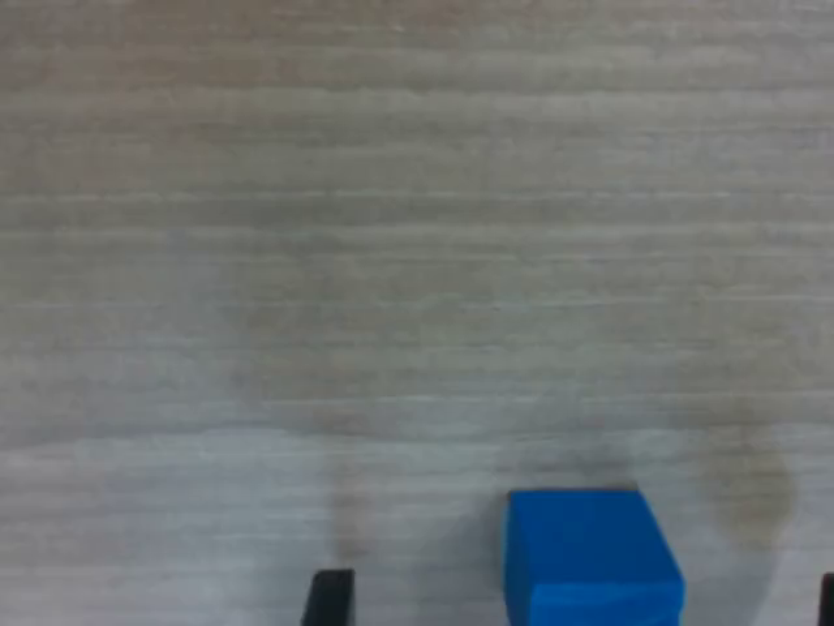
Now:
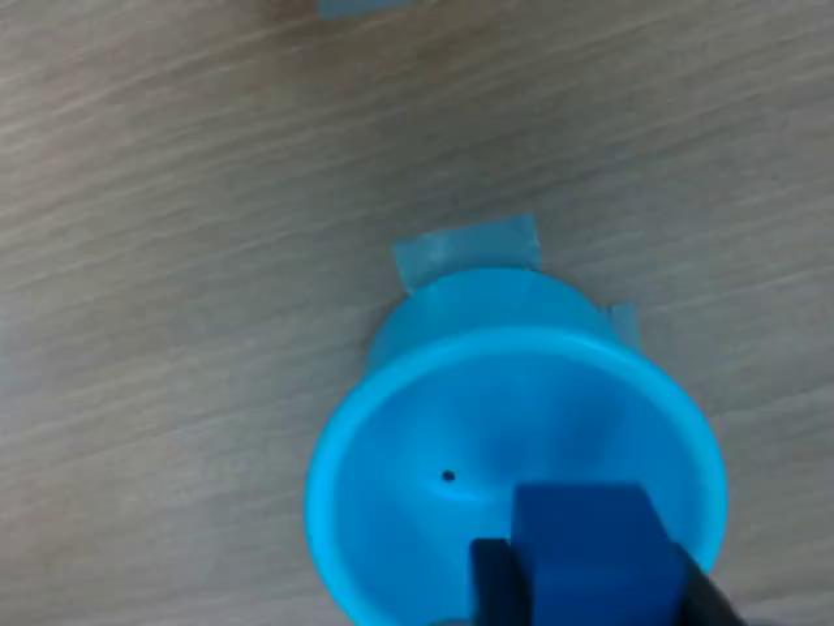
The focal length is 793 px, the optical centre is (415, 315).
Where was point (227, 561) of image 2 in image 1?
out of view
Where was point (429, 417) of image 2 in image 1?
out of view
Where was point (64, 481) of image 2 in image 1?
out of view
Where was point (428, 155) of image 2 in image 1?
out of view
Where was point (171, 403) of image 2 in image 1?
out of view
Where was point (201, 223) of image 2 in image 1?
out of view
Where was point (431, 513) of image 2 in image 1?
out of view
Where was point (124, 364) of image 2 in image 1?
out of view
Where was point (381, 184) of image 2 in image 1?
out of view
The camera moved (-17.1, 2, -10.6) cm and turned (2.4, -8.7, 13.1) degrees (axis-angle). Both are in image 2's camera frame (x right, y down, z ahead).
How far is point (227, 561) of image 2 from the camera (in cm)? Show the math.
In image 1: out of view, so can't triangulate
Depth by eye ≈ 28.7 cm
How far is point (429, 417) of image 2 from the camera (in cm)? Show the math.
In image 1: out of view, so can't triangulate
Depth by eye ≈ 25.9 cm
